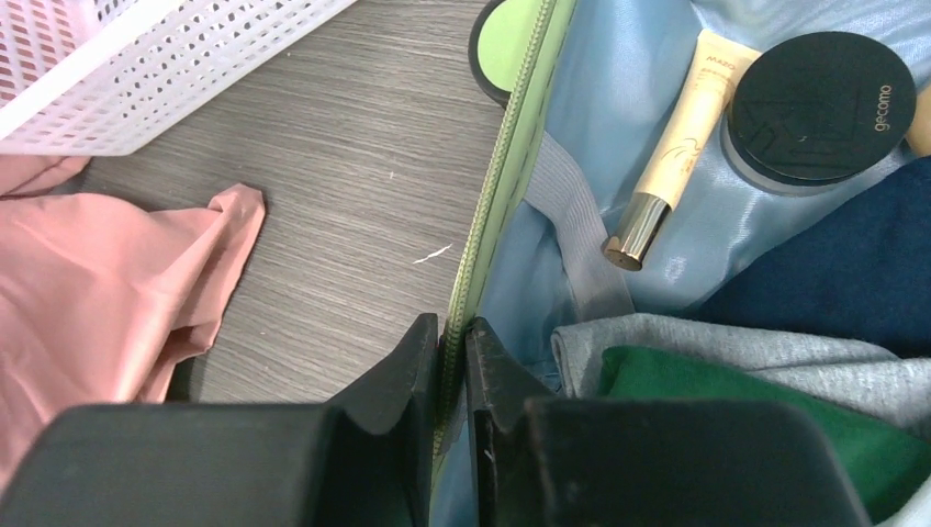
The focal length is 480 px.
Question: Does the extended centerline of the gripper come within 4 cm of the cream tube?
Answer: No.

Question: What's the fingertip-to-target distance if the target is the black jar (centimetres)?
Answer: Estimated at 17.7 cm.

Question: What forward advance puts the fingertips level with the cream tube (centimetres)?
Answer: It's 8.6 cm.

